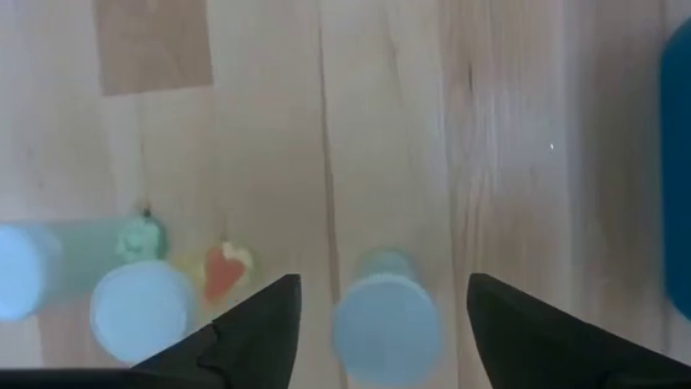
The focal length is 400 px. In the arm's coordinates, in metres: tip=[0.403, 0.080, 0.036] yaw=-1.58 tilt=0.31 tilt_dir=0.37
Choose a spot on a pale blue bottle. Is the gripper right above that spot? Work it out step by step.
Pale blue bottle: at (386, 331)
Going straight down, the gripper lands at: (386, 290)
Error right in the picture ≈ 0.000 m
Error up in the picture ≈ -0.006 m
Picture right, in the arm's axes = (cos(yaw), sin(yaw)) = (cos(-1.58), sin(-1.58)) = (-0.009, -1.000)
Picture up, in the arm's axes = (-sin(yaw), cos(yaw)) = (1.000, -0.009)
Move = error right · picture right + error up · picture up = 0.000 · (-0.009, -1.000) + (-0.006) · (1.000, -0.009) = (-0.006, 0.000) m
New position = tip + move = (0.403, 0.080) + (-0.006, 0.000) = (0.397, 0.080) m
Distance to move = √((-0.006)² + 0.000²) = 0.006 m
Lined up (within 0.02 m)? 0.006 < 0.02, so yes
